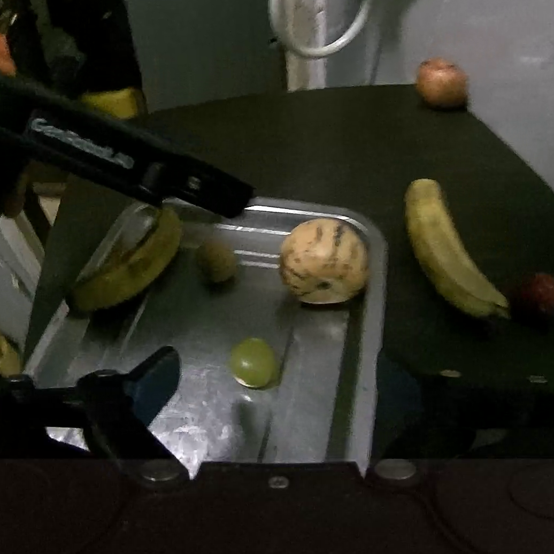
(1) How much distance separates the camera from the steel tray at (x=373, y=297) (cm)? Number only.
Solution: 23.8
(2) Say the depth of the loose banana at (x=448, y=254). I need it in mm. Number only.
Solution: 236
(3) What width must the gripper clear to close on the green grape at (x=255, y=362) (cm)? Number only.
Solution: 2.6
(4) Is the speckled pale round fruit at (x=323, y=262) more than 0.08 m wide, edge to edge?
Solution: no
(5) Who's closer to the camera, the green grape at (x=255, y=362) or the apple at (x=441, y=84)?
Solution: green grape
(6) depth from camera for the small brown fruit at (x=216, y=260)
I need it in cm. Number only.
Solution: 25.6
